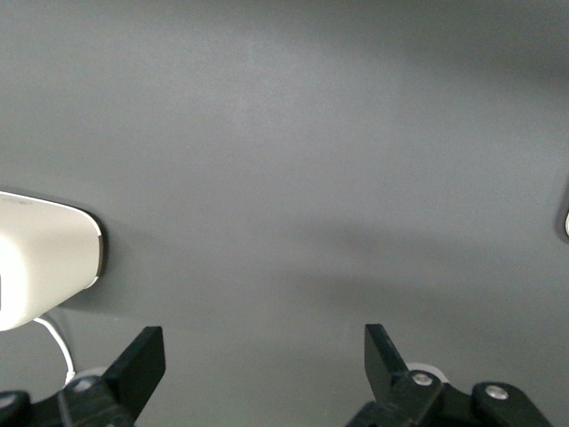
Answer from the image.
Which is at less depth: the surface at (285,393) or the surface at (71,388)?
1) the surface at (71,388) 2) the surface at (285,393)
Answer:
1
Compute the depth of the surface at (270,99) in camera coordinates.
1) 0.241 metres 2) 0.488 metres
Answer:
2
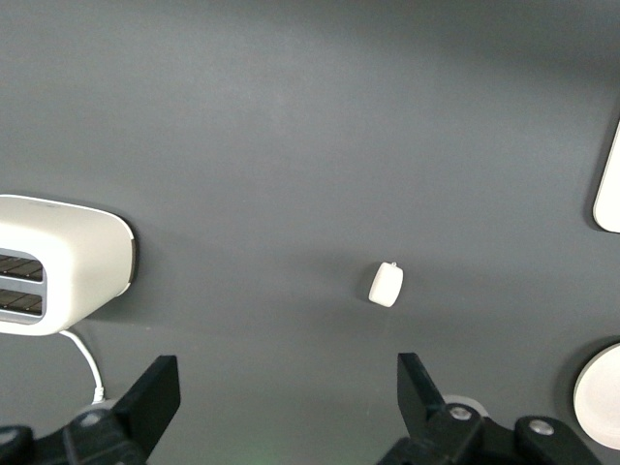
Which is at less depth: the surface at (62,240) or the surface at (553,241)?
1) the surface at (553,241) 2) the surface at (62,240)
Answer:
2
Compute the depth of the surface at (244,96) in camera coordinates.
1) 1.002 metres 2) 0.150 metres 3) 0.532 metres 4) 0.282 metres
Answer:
3
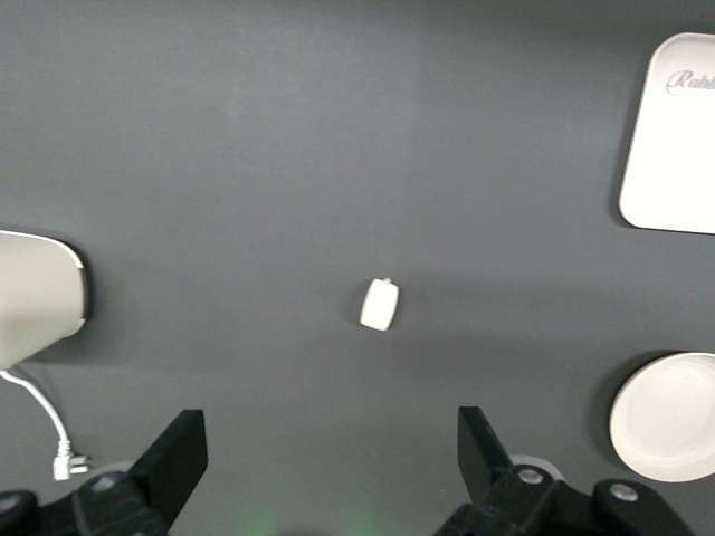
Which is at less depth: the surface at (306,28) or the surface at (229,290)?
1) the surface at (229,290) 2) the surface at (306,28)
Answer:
2
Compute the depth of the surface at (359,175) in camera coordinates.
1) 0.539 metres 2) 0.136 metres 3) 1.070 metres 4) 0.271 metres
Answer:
1
